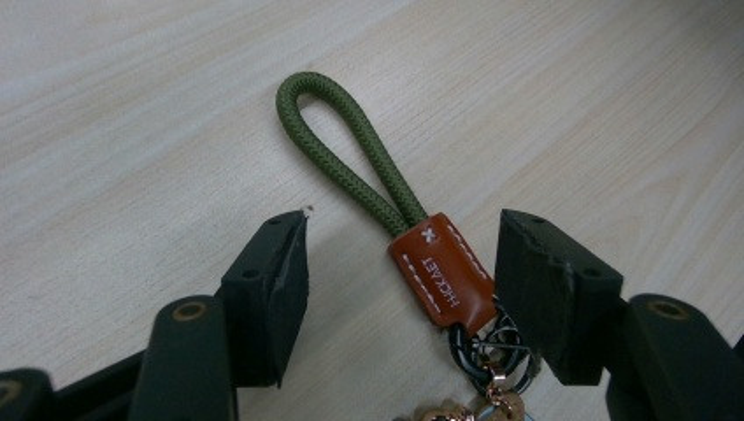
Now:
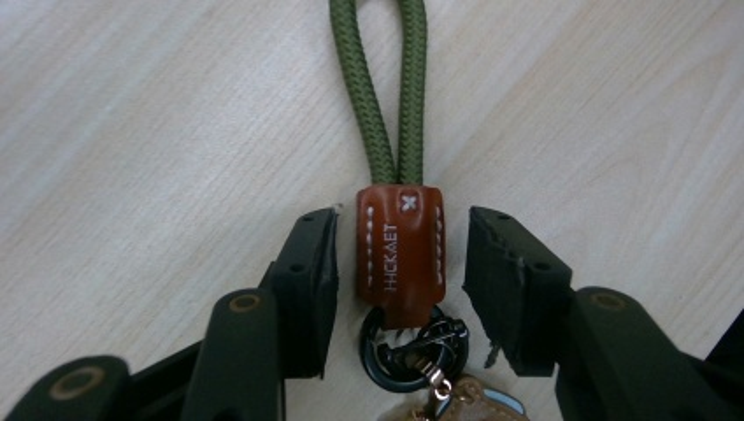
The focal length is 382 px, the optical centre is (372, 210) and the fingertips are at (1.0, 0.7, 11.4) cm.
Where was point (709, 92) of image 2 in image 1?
[670, 201]
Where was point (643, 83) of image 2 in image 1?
[620, 185]
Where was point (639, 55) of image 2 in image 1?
[617, 165]
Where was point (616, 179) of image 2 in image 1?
[600, 254]
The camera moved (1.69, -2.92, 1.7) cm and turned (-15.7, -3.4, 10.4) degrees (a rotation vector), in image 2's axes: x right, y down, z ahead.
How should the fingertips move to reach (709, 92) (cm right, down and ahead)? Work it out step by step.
In image 1: (670, 201)
Lens distortion: small
With the camera's turn undone = (670, 201) rotated by (15.7, 3.4, -10.4) degrees = (713, 26)
Parallax in y = 26 - 92 = -66 px
Pixels from centre = 26 - 210 = -184 px
Depth = (focal length * move down - pixels from centre * move ahead) / parallax = (382 * (-2.92) - (-184) * 1.7) / (-66) = (-1115.44 - (-312.8)) / (-66) = -802.64 / (-66) = 12.2 cm
Right of the camera = (x - centre x) * depth / focal length = (709 - 372) * 12.2 / 382 = 10.8 cm
Down from the camera = (y - centre y) * depth / focal length = (92 - 210) * 12.2 / 382 = -3.8 cm
Offset = (right, down, depth) - fingertips = (10.8, -3.8, 12.2) - (1.0, 0.7, 11.4) = (9.8, -4.5, 0.8) cm
Between the fingers? no
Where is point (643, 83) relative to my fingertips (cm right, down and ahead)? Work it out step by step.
In image 1: (620, 185)
Lens distortion: small
With the camera's turn undone = (620, 185) rotated by (15.7, 3.4, -10.4) degrees = (655, 18)
Parallax in y = 18 - 83 = -65 px
Pixels from centre = 18 - 210 = -192 px
Depth = (focal length * move down - pixels from centre * move ahead) / parallax = (382 * (-2.92) - (-192) * 1.7) / (-65) = (-1115.44 - (-326.4)) / (-65) = -789.04 / (-65) = 12.1 cm
Right of the camera ~ 8.7 cm
Down from the camera ~ -4.1 cm
Offset = (right, down, depth) - fingertips = (8.7, -4.1, 12.1) - (1.0, 0.7, 11.4) = (7.7, -4.8, 0.7) cm
Between the fingers? no
